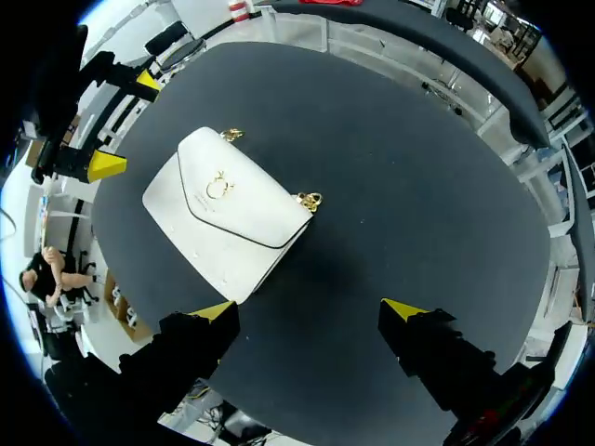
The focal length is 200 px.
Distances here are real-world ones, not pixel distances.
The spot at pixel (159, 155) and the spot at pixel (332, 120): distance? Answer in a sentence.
Between the spot at pixel (159, 155) and the spot at pixel (332, 120), the distance is 35.1 cm.

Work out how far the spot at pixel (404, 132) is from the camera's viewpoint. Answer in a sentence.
Measured from the camera, the spot at pixel (404, 132) is 26.8 cm away.

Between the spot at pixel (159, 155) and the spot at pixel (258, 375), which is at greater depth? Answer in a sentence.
For the spot at pixel (159, 155) versus the spot at pixel (258, 375), the deeper object is the spot at pixel (159, 155).

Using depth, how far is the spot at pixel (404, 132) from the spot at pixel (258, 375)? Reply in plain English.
Straight-line distance, the spot at pixel (404, 132) to the spot at pixel (258, 375): 44.6 cm.

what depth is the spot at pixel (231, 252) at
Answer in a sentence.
Relative to the camera, the spot at pixel (231, 252) sits at a depth of 19.7 cm.

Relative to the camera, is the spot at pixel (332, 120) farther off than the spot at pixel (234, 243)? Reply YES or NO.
YES

